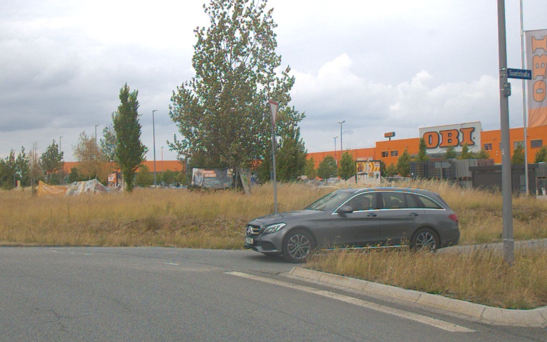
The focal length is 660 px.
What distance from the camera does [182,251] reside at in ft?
49.5

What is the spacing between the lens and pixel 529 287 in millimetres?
8616

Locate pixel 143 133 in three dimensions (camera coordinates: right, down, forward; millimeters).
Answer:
(-7873, -2175, 39895)

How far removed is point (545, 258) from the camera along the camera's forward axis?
34.7 ft

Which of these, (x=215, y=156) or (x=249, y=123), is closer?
(x=249, y=123)

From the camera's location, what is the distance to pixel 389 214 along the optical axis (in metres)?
13.7

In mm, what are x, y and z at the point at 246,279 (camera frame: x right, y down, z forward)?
(-425, 1632, 10465)

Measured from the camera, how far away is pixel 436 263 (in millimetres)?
9825

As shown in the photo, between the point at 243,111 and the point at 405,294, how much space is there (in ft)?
82.7

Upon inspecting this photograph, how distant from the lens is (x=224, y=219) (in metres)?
20.7

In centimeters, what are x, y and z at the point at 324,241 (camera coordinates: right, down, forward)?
(102, 134, 1332)

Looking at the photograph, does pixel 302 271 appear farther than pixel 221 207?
No

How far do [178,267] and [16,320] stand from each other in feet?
15.9

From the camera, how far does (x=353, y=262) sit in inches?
414

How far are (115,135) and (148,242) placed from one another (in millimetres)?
30827

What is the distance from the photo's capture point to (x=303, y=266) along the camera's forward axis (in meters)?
11.3

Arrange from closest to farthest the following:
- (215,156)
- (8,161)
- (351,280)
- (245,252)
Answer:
(351,280) < (245,252) < (215,156) < (8,161)

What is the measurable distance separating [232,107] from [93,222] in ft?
44.7

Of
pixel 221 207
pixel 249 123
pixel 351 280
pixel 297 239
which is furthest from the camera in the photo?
pixel 249 123

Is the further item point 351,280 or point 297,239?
point 297,239

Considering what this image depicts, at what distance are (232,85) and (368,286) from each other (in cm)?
2450

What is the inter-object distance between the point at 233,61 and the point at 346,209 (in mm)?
21238

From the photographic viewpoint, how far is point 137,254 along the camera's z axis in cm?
1435
